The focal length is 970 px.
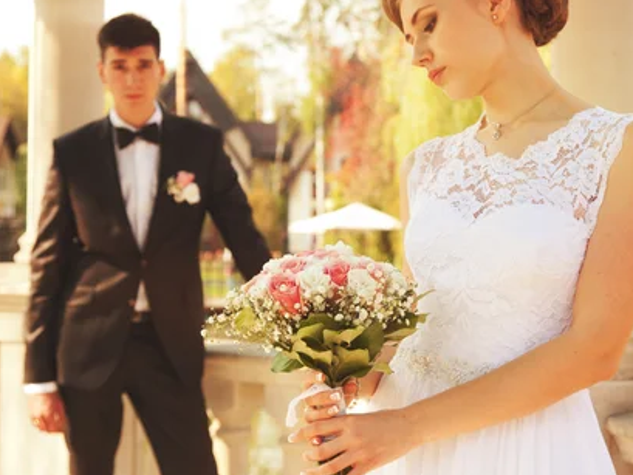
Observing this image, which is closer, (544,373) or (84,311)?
(544,373)

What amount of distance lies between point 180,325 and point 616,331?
2.05 metres

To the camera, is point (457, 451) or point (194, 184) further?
point (194, 184)

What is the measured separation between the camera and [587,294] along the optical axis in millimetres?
1756

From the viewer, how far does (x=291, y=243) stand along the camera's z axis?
130 ft

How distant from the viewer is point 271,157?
143ft

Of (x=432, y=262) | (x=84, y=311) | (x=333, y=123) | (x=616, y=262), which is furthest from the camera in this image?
(x=333, y=123)

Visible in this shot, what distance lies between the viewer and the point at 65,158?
356cm

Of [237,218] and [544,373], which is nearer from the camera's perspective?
[544,373]

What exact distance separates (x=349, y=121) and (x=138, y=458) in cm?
2657

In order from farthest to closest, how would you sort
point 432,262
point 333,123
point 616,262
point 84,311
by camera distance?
point 333,123 > point 84,311 > point 432,262 > point 616,262

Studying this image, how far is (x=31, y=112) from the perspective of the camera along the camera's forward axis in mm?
4517

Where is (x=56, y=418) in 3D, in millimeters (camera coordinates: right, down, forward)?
(-939, 654, 3538)

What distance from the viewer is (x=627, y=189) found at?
1749 millimetres

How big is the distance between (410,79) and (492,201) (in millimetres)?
21029

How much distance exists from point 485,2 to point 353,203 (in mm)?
23007

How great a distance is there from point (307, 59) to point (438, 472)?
3146 centimetres

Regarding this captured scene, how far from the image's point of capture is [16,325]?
412cm

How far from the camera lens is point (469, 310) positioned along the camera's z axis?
1.96 m

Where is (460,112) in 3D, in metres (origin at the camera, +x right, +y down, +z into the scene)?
(3.31, -2.88, 22.12)

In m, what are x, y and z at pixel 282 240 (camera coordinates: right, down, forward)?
(-1.23, 0.11, 35.06)

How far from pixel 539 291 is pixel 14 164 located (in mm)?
44646

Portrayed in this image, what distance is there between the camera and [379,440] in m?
1.77
